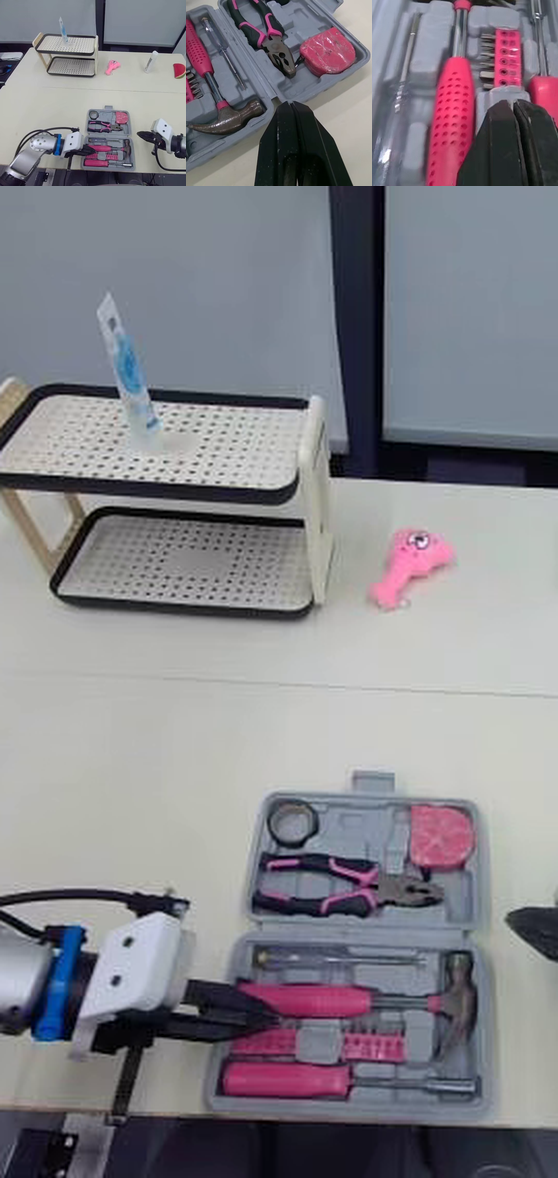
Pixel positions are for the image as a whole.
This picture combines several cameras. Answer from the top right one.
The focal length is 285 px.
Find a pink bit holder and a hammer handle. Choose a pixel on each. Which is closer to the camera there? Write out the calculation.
Pink bit holder: pixel (507, 54), depth: about 17.4 cm
Hammer handle: pixel (445, 123), depth: about 14.2 cm
Comparison: 14.2 < 17.4
Closer: hammer handle
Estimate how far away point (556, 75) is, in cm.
17.3
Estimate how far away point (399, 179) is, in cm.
13.3
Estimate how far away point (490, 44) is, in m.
0.181
